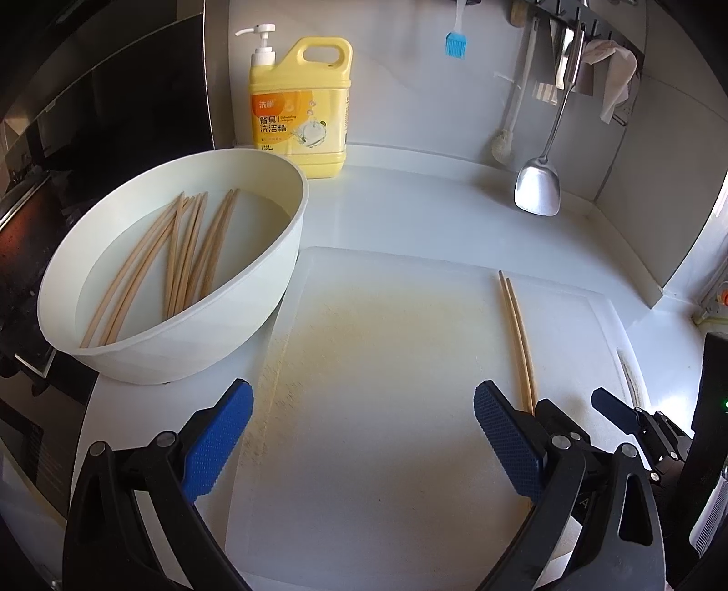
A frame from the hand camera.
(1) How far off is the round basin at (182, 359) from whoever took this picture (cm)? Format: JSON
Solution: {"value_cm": 14.5}
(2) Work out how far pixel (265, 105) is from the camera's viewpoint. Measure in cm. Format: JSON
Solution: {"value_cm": 28.2}
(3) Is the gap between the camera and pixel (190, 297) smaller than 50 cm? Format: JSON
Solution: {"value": true}
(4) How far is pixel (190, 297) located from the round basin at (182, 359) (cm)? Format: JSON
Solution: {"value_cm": 6.7}
